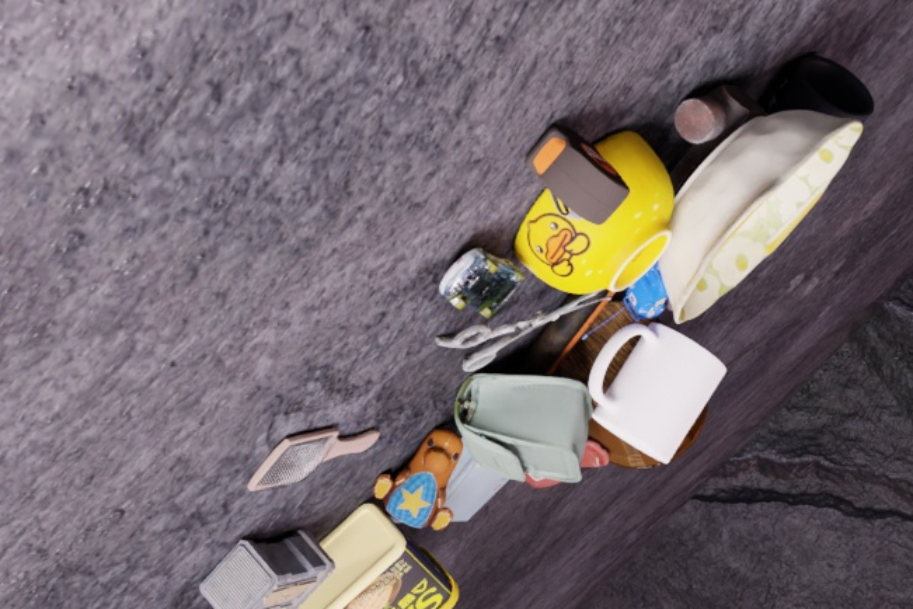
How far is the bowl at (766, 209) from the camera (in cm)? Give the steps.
Opposite edges: (854, 118), (673, 320)
Real span across the line of sight ≈ 19.6 cm
Span in the image = √((854 - 673)² + (320 - 118)²) = 271 px
Focal length ≈ 1290 px
Distance from the camera = focal length · real span / span in the image = 1290 · 19.6 / 271 = 93.3 cm
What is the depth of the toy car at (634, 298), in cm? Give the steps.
Opposite edges: (597, 314), (658, 267)
Real span across the line of sight ≈ 6.1 cm
Span in the image = √((658 - 597)² + (314 - 267)²) = 77 px
Distance from the camera = focal length · real span / span in the image = 1290 · 6.1 / 77 = 102.2 cm
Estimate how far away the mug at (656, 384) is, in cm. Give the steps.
Opposite edges: (683, 334), (618, 438)
Real span across the line of sight ≈ 10.0 cm
Span in the image = √((683 - 618)² + (438 - 334)²) = 123 px
Distance from the camera = focal length · real span / span in the image = 1290 · 10.0 / 123 = 104.9 cm
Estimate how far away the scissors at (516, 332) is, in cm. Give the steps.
Opposite edges: (436, 345), (606, 292)
Real span across the line of sight ≈ 13.2 cm
Span in the image = √((606 - 436)² + (345 - 292)²) = 178 px
Distance from the camera = focal length · real span / span in the image = 1290 · 13.2 / 178 = 95.7 cm
